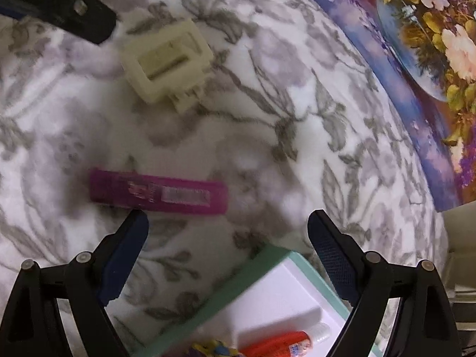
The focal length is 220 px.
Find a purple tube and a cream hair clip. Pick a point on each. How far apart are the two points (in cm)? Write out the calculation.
Purple tube: pixel (158, 194), depth ≈ 11.1 cm
Cream hair clip: pixel (165, 64), depth ≈ 11.7 cm
Gap across the image ≈ 7.4 cm
Depth gap = 11.7 − 11.1 = 0.6 cm
Straight-line distance = √(gap across the image² + depth gap²) = √(7.4² + 0.6²) = 7.4 cm
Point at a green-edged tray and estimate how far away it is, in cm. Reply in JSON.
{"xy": [256, 268], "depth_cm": 11.1}
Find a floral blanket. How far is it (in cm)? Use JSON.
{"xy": [48, 129], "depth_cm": 10.4}
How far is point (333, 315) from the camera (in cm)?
12.9
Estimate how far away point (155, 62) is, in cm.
11.4
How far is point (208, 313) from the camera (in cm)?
9.0
